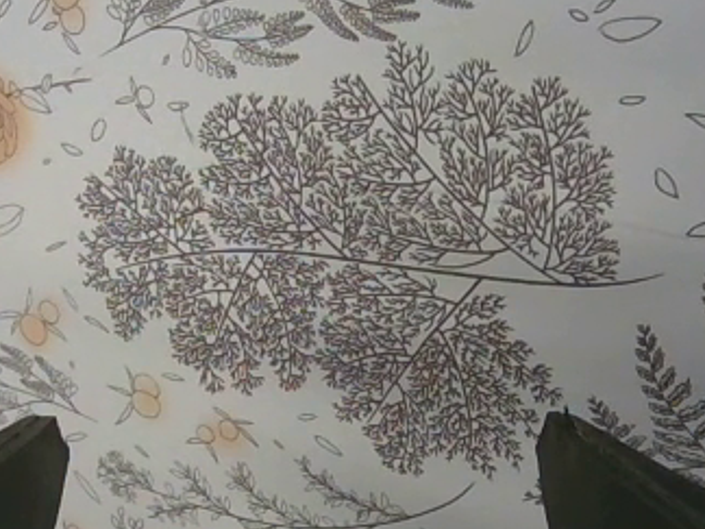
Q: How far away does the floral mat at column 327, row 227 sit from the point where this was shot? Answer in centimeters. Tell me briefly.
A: About 21.7 cm from the camera.
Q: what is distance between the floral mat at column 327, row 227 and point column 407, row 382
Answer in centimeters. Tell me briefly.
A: Looks like 4.4 cm.
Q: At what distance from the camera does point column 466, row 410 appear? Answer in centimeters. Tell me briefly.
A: Roughly 21.3 cm from the viewpoint.
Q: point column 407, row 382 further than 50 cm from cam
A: no
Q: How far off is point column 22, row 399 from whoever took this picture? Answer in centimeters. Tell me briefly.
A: I'd say 28.5 cm.
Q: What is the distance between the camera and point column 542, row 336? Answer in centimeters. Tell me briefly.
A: Its depth is about 20.0 cm.
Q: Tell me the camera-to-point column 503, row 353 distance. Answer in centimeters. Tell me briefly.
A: It's about 20.6 cm away.
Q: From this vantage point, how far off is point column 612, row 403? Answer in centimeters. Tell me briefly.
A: 19.7 cm, roughly.
